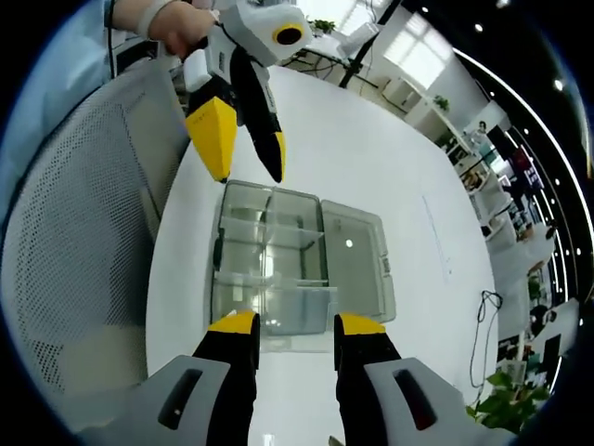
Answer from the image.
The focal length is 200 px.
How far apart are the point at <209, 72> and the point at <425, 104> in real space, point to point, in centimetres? 403.8
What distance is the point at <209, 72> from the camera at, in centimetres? 7.7
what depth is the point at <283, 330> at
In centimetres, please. 16.9
